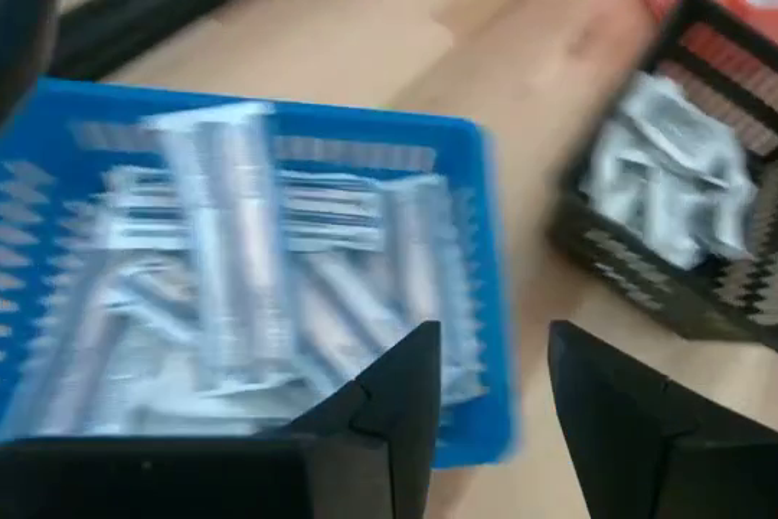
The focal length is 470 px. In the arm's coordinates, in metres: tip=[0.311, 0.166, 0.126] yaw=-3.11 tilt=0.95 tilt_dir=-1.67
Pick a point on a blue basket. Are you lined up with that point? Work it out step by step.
Blue basket: at (360, 127)
Going straight down, the gripper lands at: (456, 413)
Gap right in the image: about -0.041 m
Gap up in the image: about 0.078 m
Image right, in the arm's axes = (cos(yaw), sin(yaw)) = (cos(-3.11), sin(-3.11)) = (-1.000, -0.032)
Image up, in the arm's axes = (-sin(yaw), cos(yaw)) = (0.032, -1.000)
Move = gap right * image right + gap up * image up = -0.041 * (-1.000, -0.032) + 0.078 * (0.032, -1.000) = (0.043, -0.077) m
Target = tip + move = (0.311, 0.166) + (0.043, -0.077) = (0.354, 0.089) m
Length of the move = sqrt(0.043^2 + (-0.077)^2) = 0.088 m
Lined up (within 0.02 m)? 0.088 >= 0.02, so no
